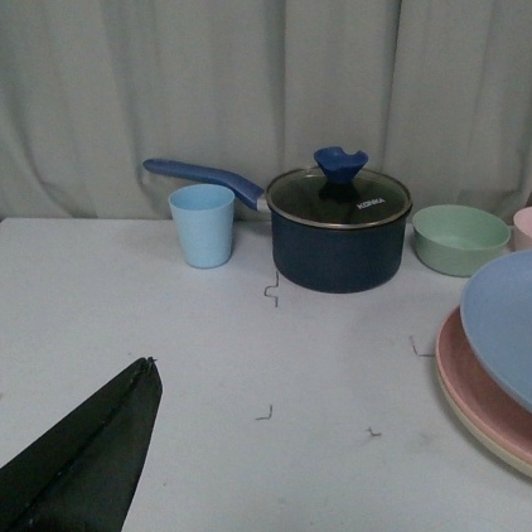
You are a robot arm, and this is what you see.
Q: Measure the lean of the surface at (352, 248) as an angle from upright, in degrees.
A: About 9 deg
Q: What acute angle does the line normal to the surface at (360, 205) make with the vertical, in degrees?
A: About 8 deg
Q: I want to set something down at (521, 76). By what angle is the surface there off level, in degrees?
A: About 83 deg
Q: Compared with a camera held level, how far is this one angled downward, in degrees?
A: About 32 deg
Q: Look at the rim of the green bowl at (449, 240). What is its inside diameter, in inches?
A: About 4 inches
